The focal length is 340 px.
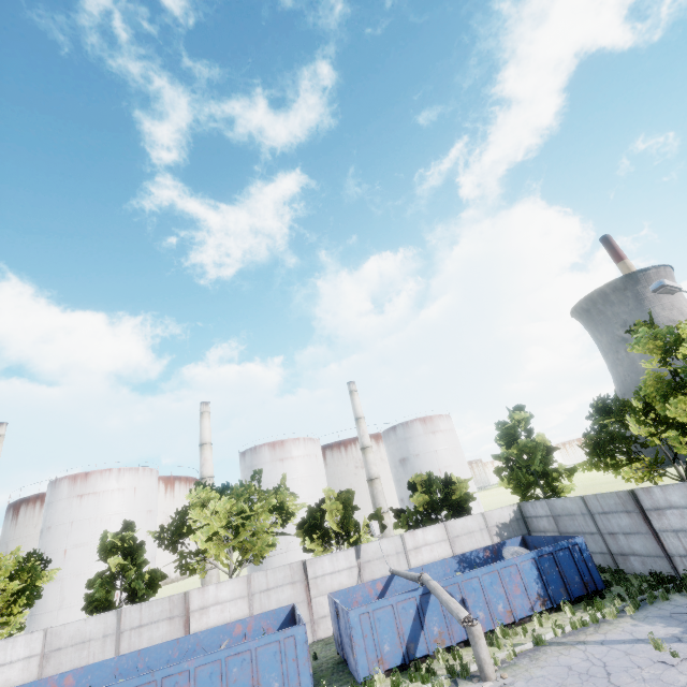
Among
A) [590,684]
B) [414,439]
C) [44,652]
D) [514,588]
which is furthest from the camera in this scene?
[414,439]

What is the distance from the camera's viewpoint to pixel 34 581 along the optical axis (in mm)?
19547

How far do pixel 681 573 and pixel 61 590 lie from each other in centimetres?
5498

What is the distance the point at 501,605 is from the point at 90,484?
49268 mm

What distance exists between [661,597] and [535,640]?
5.72 m

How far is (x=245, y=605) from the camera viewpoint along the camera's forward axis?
59.3ft

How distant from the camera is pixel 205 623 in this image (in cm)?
1742

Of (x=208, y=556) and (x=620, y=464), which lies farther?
(x=208, y=556)

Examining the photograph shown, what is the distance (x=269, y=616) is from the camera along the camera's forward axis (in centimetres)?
1593

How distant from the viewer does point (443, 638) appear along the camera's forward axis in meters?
13.3

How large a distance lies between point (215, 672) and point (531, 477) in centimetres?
2253

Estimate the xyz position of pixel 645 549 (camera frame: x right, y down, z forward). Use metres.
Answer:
(14.20, 9.66, 16.14)

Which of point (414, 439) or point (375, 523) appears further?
point (414, 439)

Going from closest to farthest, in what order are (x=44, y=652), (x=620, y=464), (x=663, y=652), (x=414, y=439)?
(x=663, y=652), (x=44, y=652), (x=620, y=464), (x=414, y=439)

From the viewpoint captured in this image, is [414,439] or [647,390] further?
[414,439]

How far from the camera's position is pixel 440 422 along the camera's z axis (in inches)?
2297

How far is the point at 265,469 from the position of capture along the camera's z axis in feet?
163

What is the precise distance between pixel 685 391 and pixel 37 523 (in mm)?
102566

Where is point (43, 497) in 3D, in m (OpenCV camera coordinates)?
(-63.92, 32.82, 73.19)

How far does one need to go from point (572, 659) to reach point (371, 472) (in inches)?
1683

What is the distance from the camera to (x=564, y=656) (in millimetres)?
11188

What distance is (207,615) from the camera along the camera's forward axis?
17578 millimetres

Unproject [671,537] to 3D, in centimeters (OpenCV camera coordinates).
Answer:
(1445, 854, 1514)
